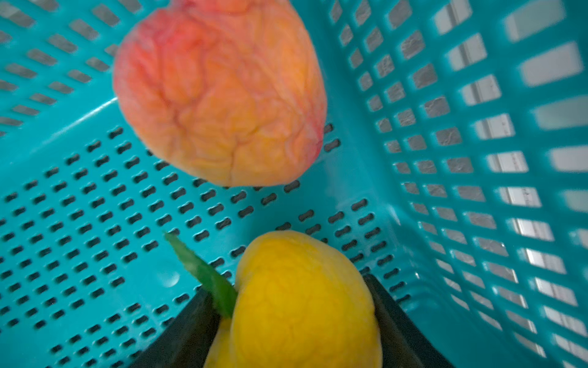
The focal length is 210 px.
Question: Horizontal and vertical move so the jaws point at the orange-pink peach seen at (219, 95)? Report lengths in centimetres. Round it.
Answer: 2 left, 8 up

